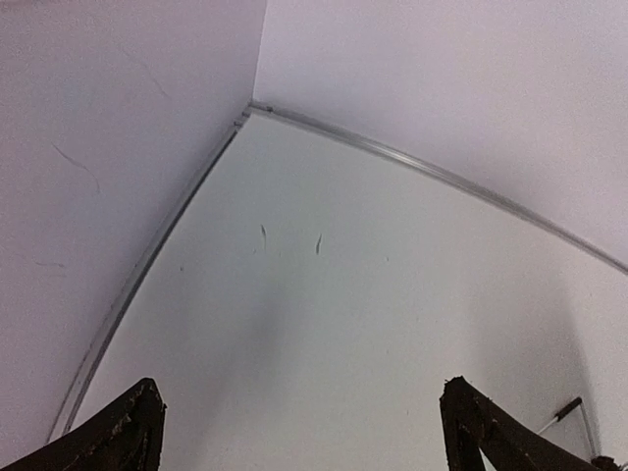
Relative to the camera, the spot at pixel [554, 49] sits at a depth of 0.31m.
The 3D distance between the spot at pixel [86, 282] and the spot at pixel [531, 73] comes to 0.57m.
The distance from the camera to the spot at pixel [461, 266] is 0.40m.
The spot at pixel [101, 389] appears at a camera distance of 0.23m.
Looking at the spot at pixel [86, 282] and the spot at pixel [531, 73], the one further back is the spot at pixel [531, 73].
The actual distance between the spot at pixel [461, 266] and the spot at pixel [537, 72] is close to 0.29m.
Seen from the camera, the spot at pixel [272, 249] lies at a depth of 0.35m.
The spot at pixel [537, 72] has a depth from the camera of 0.35m.
